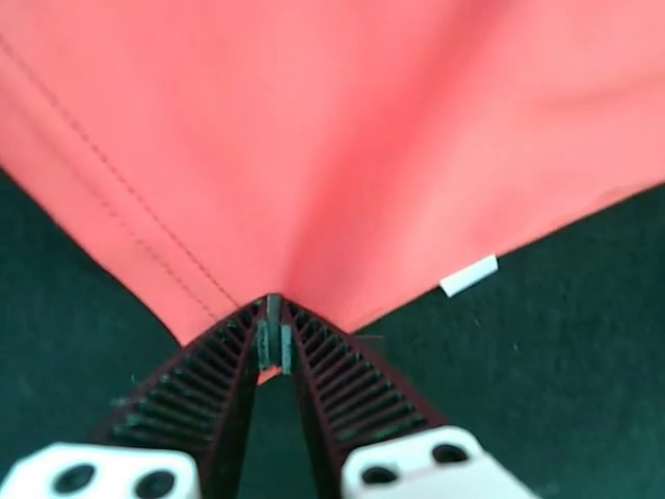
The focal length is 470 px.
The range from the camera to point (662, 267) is 131 mm.
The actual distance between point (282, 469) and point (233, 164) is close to 104 mm.
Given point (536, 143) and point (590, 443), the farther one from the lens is point (590, 443).
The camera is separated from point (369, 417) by 86 mm.
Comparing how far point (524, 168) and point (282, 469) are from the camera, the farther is point (282, 469).
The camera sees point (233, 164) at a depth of 122 mm.
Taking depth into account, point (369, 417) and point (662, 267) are 100 mm apart.
